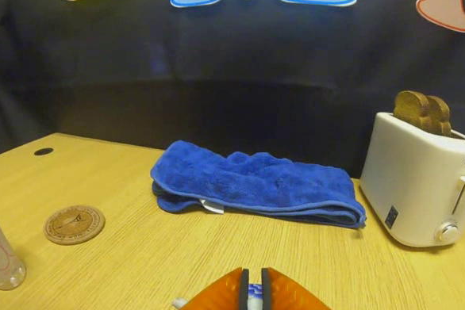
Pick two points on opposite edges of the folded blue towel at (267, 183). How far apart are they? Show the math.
Actual span: about 32.1 cm
Edges: (150, 174), (353, 191)
Apparent span = sqrt((353 - 150)^2 + (191 - 174)^2) = 204 px
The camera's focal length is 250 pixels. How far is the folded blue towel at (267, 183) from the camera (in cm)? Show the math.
Depth = focal length * actual span / apparent span = 250 * 32.1 / 204 = 39.3 cm
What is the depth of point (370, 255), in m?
0.270
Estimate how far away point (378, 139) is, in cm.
39.0
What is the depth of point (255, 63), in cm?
44.1
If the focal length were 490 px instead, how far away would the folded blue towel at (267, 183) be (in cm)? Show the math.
Depth = focal length * actual span / apparent span = 490 * 32.1 / 204 = 77.1 cm
